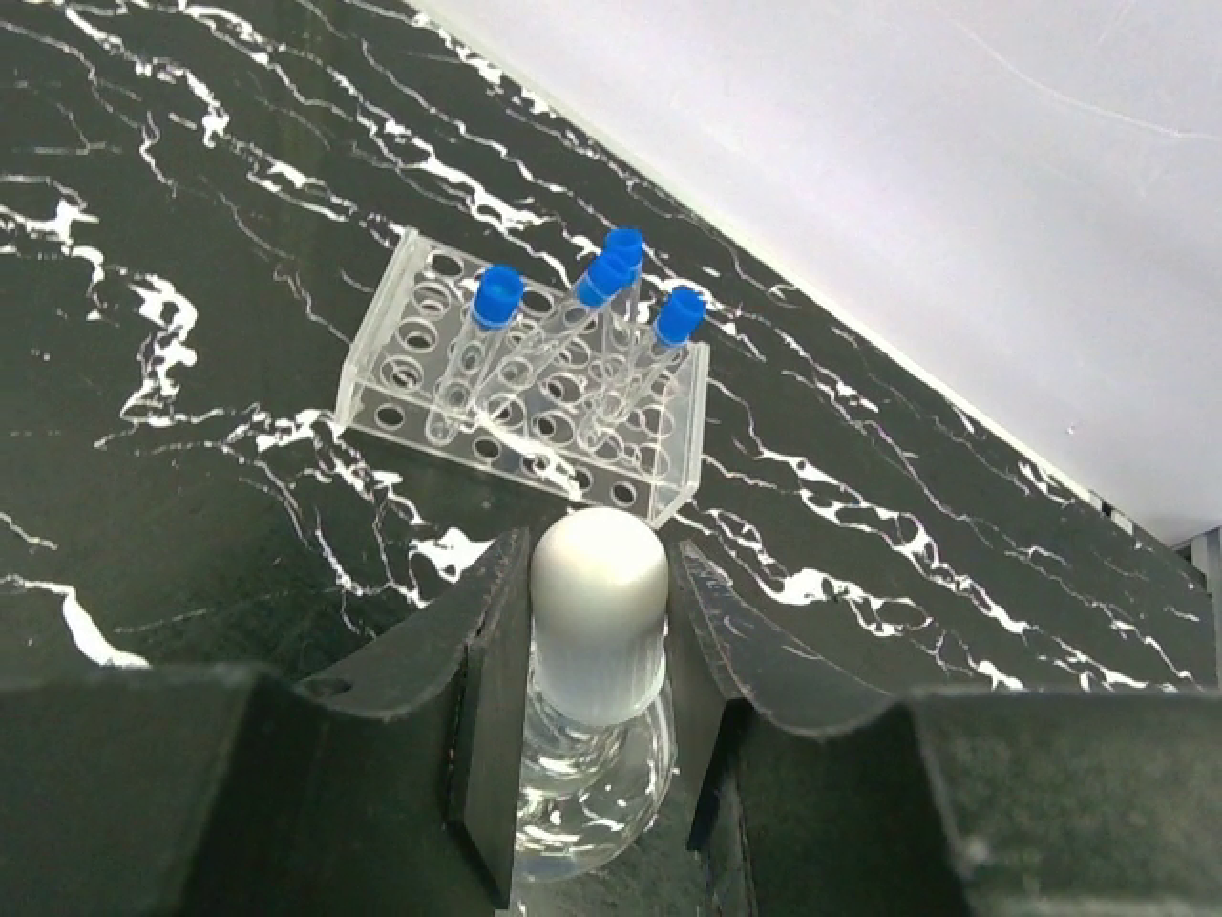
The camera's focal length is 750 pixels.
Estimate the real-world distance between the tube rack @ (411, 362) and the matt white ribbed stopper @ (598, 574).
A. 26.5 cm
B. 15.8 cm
B
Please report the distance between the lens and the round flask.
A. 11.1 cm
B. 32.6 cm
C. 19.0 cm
C
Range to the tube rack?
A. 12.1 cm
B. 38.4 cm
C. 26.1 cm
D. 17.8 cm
C
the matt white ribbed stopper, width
1.8 cm
